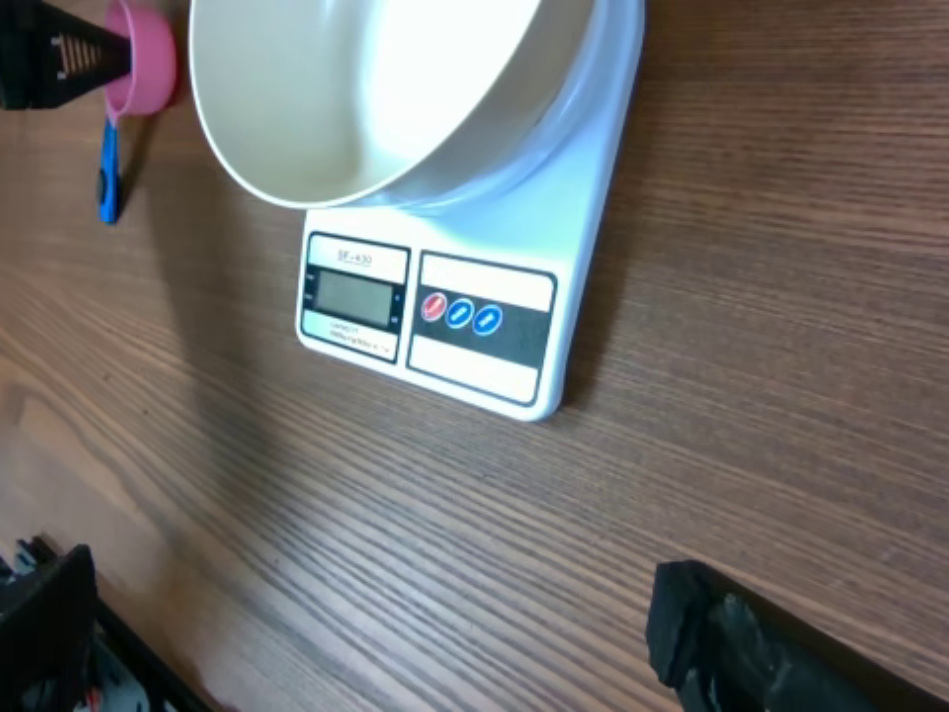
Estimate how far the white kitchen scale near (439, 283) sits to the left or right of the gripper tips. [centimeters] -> Right 2.4 cm
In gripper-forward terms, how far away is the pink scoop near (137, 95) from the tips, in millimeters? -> About 398 mm
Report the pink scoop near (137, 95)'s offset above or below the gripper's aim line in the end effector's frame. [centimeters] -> Up 5.1 cm
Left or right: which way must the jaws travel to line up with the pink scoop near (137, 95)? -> Left
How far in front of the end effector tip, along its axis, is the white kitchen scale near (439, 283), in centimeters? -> About 20.1 cm
